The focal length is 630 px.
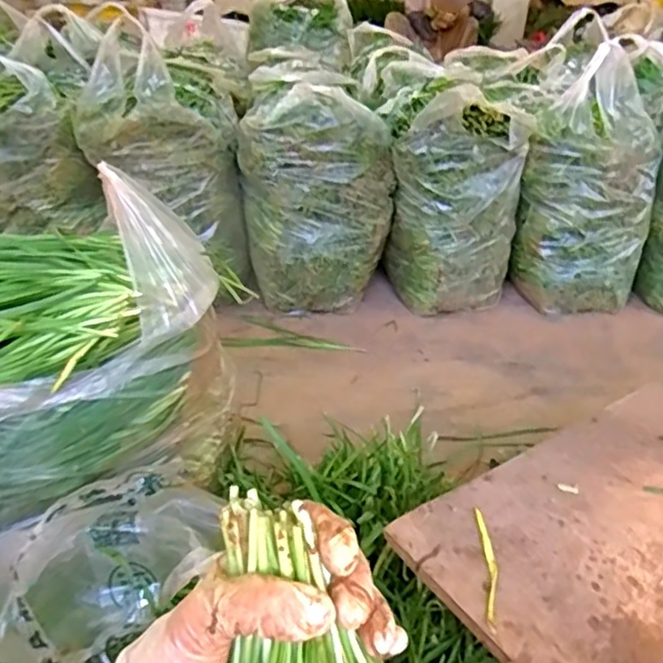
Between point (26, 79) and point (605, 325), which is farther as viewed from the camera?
point (605, 325)

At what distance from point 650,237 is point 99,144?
1297 millimetres

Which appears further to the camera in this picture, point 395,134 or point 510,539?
point 395,134

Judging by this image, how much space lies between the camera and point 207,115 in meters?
1.466

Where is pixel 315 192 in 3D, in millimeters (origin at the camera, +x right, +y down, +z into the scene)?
(-36, -312, 1409)

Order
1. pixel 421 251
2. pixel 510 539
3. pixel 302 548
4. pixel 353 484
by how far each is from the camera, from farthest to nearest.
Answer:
pixel 421 251 → pixel 353 484 → pixel 510 539 → pixel 302 548

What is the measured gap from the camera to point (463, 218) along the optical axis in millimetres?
1421

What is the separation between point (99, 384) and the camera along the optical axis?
595 mm

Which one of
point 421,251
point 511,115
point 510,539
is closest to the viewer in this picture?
point 510,539

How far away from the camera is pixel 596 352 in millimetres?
1429

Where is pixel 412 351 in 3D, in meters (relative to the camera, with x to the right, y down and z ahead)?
(0.185, 0.045, 1.422)

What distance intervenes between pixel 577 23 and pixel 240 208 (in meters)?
1.486

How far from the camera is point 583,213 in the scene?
1453 mm

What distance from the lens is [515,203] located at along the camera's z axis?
1.470 metres

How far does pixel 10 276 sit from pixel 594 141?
1.230 m

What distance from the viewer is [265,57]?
85.60 inches

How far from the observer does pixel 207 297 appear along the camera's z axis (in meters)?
0.698

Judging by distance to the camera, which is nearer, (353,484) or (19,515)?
(19,515)

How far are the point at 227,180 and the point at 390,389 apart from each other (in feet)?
2.020

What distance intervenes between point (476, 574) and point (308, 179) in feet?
3.488

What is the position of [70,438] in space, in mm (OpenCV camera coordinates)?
(-257, 106, 617)

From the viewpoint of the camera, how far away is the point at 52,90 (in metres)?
1.384

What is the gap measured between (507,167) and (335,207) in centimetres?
39.3
